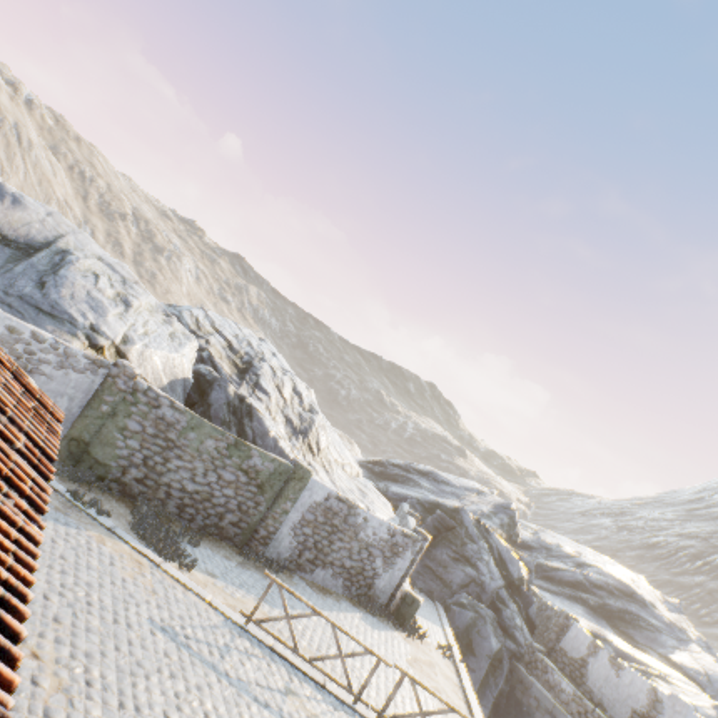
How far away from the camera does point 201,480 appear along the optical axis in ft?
52.1

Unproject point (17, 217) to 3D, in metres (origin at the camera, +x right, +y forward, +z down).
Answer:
(-11.36, 17.37, -4.68)

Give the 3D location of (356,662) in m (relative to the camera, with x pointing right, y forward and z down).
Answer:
(-0.09, 14.12, 7.94)

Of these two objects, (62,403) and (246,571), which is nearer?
(62,403)

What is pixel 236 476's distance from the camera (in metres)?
16.4

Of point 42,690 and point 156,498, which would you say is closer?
point 42,690

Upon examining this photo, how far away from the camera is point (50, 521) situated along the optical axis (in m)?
11.2

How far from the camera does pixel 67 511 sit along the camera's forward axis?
1207 centimetres

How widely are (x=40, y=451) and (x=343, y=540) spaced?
14.3m

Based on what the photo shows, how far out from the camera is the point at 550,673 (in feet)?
79.1

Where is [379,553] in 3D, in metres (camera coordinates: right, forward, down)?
(0.71, 19.28, 6.97)

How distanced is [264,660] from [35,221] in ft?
52.2

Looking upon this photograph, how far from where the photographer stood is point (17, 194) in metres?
18.1

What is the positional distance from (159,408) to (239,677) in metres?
7.52

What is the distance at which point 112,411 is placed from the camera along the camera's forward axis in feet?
47.3

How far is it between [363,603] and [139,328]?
12207 mm

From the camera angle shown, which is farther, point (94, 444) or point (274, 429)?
point (274, 429)

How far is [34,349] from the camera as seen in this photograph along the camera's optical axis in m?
13.0

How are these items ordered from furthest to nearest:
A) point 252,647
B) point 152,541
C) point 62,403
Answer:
point 62,403
point 152,541
point 252,647

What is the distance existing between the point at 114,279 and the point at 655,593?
40915 millimetres

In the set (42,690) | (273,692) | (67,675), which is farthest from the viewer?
(273,692)

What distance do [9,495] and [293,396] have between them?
76.9 ft

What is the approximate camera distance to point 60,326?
14514mm
